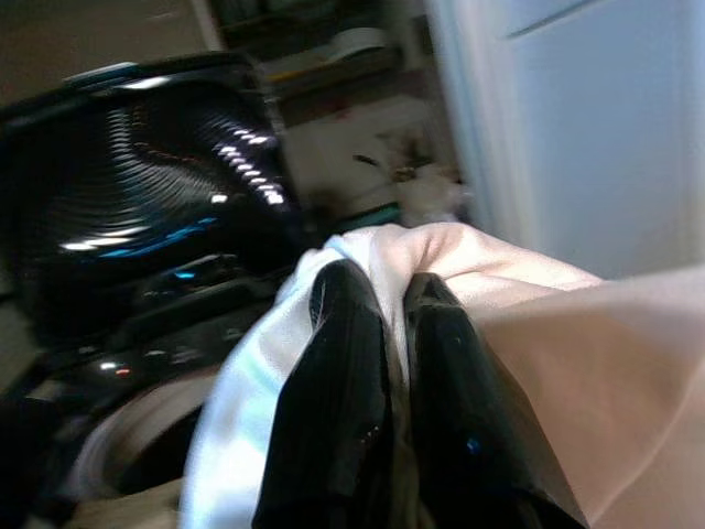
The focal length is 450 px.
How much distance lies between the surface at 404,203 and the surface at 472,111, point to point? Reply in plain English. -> Around 911 mm.
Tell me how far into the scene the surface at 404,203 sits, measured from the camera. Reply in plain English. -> Estimated at 1222 mm.
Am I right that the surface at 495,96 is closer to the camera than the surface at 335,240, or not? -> Nope
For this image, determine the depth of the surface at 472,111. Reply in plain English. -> That's 314 mm.
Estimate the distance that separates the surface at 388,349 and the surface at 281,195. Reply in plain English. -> 685 mm
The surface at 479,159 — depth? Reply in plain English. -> I'd say 325 mm.
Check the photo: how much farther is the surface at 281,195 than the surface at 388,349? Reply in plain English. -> About 664 mm.
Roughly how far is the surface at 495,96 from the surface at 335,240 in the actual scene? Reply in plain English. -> 244 mm or so.
